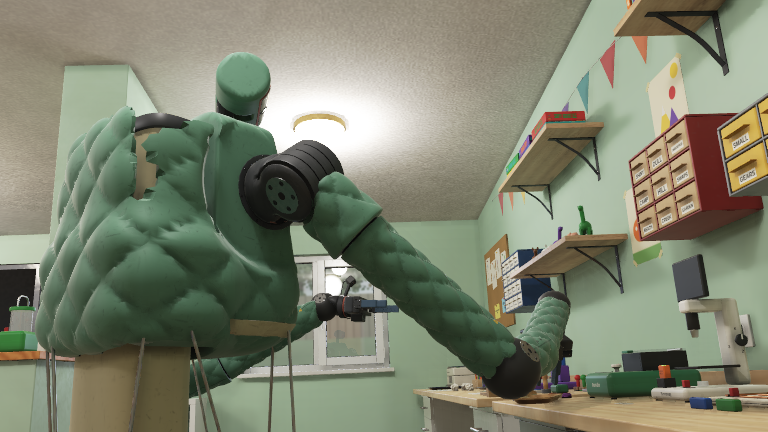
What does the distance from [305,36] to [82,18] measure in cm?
91.4

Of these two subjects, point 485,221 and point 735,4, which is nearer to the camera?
point 735,4

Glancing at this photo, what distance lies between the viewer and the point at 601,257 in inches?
103.92

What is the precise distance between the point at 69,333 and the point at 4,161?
3.305 metres

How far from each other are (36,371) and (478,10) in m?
2.134

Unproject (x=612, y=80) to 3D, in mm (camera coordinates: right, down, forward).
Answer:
(889, -527, 2463)

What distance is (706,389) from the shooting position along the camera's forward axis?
138.5cm

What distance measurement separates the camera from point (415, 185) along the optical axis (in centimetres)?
448.2

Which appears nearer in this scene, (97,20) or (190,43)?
(97,20)

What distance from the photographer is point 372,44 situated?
113.10 inches

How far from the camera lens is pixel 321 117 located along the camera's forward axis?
3440mm

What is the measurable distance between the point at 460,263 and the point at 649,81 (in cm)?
311.2

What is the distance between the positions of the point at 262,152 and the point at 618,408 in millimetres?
895

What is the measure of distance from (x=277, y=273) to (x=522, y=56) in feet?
7.112

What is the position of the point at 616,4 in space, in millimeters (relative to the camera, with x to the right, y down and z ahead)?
(885, -805, 2411)

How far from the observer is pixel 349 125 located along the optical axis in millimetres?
3592

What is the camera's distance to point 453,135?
3773 mm

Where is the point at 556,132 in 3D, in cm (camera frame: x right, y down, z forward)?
(70.7, -34.2, 259.7)

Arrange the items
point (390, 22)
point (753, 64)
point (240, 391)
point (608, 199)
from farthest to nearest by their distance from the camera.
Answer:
1. point (240, 391)
2. point (390, 22)
3. point (608, 199)
4. point (753, 64)

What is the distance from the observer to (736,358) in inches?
57.55

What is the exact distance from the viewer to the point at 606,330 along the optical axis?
261.3cm

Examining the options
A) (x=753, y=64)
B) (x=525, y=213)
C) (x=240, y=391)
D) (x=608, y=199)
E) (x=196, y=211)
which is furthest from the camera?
(x=240, y=391)

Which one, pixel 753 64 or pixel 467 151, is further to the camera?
pixel 467 151
